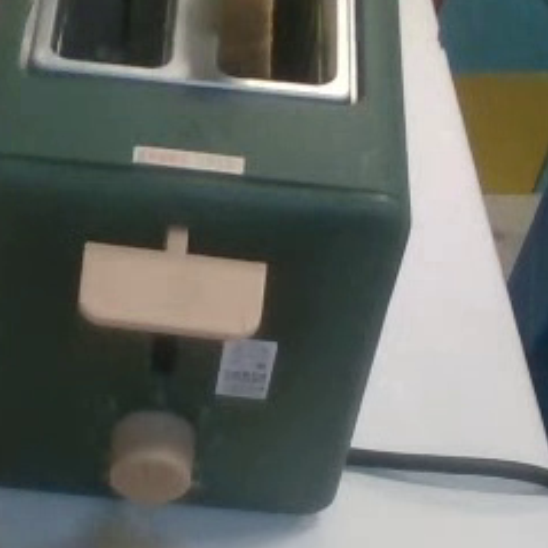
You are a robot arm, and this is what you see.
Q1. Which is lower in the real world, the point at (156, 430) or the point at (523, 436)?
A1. point at (523, 436)

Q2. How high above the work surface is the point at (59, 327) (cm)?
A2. 9.7

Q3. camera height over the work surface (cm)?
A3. 41.4

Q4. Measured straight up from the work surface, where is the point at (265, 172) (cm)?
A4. 15.8

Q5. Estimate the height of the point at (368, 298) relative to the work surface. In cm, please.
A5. 12.3

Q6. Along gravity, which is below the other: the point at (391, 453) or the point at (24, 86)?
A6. point at (391, 453)

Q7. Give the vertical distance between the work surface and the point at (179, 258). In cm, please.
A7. 14.2

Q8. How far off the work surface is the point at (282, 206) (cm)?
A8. 15.3

